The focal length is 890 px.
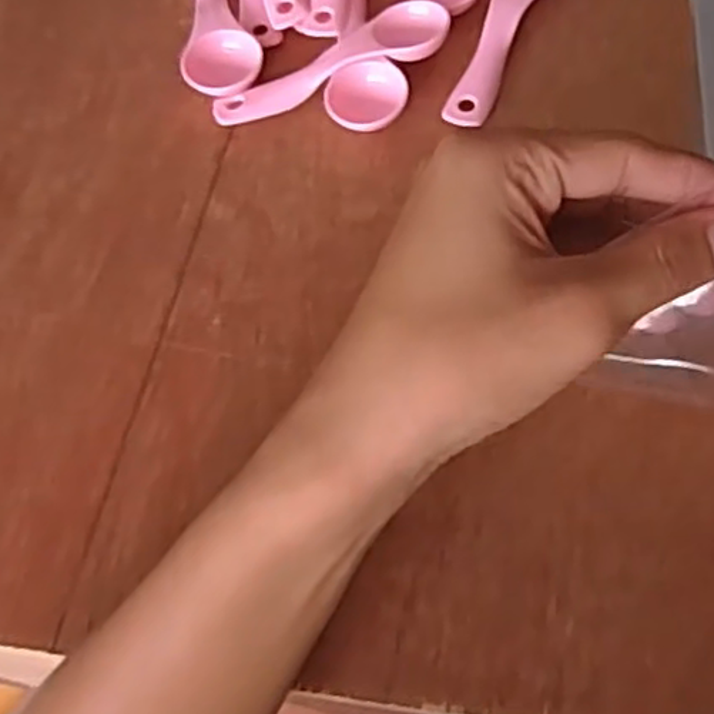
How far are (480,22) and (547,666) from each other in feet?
0.93

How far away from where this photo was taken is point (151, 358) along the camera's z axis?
37.2 cm

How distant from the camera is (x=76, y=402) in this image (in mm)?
369

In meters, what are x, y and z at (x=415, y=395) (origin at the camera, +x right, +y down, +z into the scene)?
(0.016, 0.009, 0.225)

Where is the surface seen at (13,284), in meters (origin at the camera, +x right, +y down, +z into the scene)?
(-0.143, -0.033, 0.400)

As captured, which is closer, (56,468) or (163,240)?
(56,468)

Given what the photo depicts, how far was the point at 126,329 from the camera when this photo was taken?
380 mm

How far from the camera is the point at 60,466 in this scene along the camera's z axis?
0.36m

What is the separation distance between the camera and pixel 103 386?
36.9 cm

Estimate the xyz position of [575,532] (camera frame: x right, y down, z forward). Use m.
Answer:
(0.078, 0.061, 0.316)

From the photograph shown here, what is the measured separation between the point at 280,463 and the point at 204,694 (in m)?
0.08

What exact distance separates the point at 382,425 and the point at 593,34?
0.904 ft

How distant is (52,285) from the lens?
39.7 centimetres

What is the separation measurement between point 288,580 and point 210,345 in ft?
0.47

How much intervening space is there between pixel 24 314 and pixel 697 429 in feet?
0.90

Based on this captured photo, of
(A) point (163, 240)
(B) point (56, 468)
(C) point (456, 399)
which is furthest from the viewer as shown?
(A) point (163, 240)

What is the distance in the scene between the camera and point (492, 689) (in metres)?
0.30

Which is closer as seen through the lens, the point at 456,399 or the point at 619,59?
the point at 456,399

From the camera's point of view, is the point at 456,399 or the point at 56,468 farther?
the point at 56,468

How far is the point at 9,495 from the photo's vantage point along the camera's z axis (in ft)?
1.16

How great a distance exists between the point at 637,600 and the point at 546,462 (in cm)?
5.7

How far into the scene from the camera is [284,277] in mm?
380

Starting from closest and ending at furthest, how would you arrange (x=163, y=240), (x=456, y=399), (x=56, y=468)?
1. (x=456, y=399)
2. (x=56, y=468)
3. (x=163, y=240)
